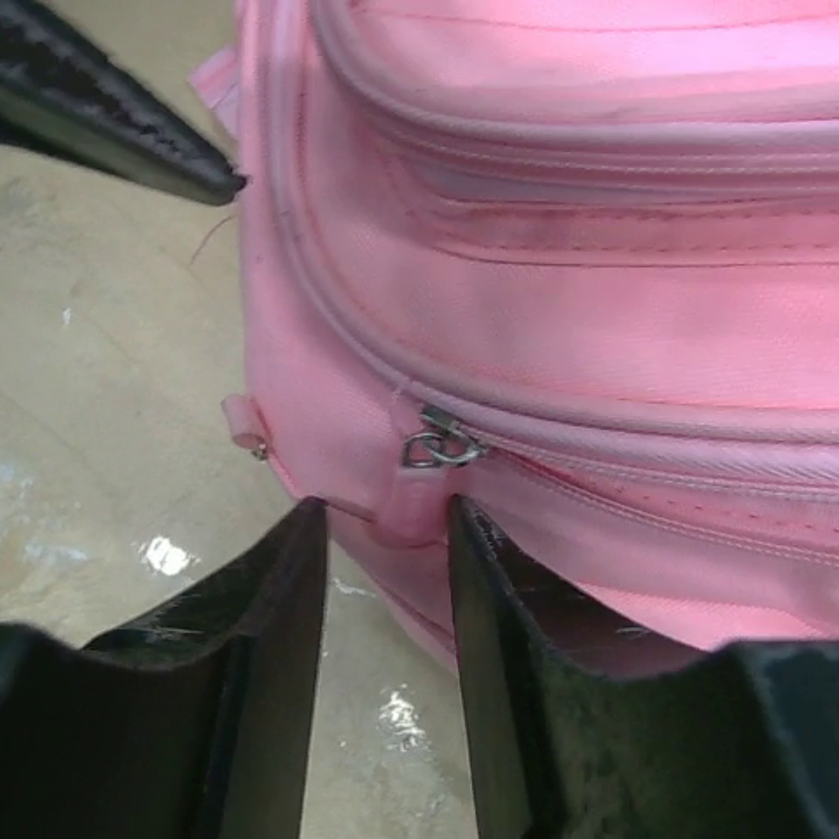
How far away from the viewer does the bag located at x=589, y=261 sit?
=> ~10.4 cm
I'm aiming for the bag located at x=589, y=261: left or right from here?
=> right
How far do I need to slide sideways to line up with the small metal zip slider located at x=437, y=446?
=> 0.9 cm to the right
